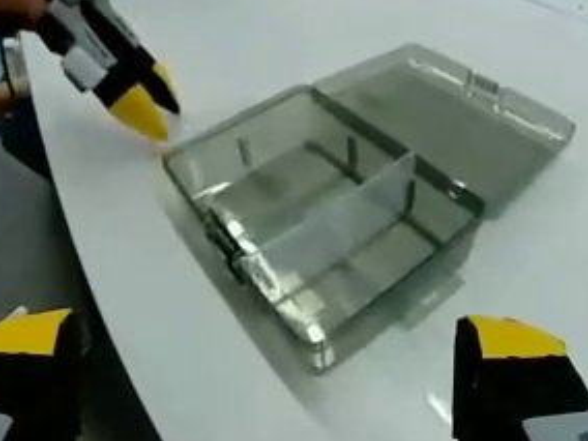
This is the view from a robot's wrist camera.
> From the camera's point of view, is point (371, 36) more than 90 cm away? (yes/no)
No.
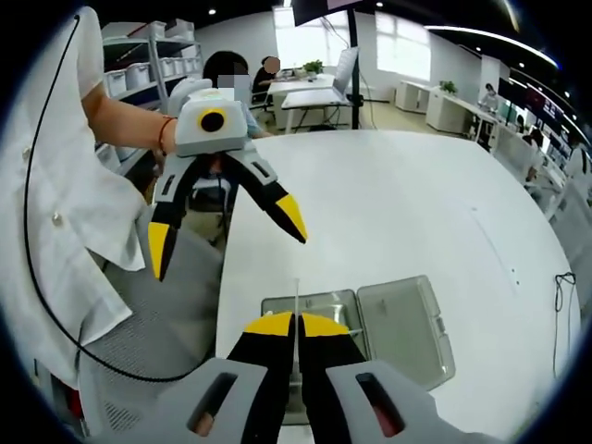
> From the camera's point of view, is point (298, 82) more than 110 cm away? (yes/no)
Yes.
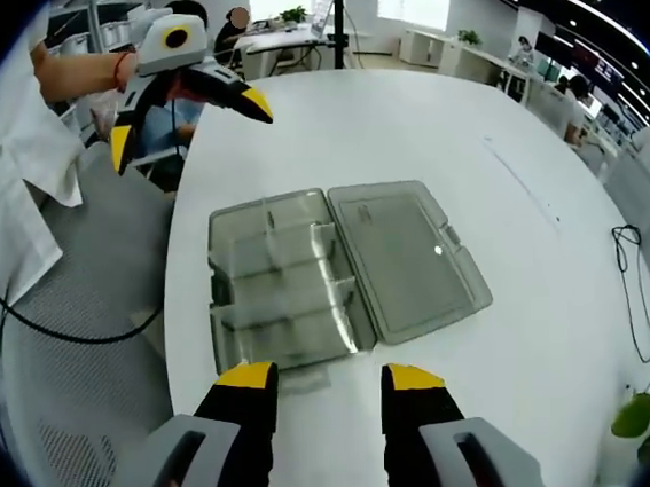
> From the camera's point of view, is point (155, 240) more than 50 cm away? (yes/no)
No.
